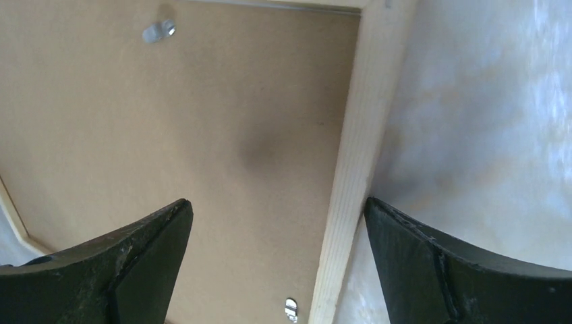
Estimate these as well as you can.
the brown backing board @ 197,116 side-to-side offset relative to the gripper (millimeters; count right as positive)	-50
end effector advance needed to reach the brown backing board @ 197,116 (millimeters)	56
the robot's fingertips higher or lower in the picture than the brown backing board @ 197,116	lower
